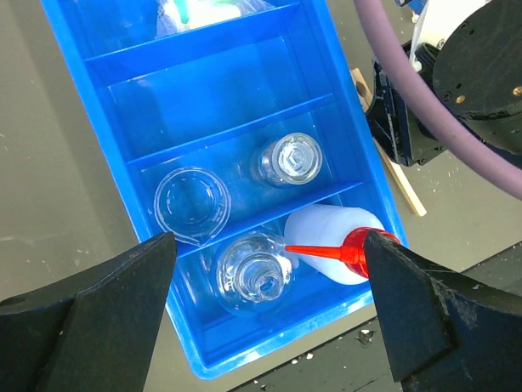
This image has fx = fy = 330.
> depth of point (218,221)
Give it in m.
Somewhere near 0.268m.
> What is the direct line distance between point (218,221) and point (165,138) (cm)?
~10.6cm
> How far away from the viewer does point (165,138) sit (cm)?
Estimated at 31.6cm.
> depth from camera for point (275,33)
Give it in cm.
Looks like 32.7cm.
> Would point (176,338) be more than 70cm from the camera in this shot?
no
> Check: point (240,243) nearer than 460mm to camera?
yes
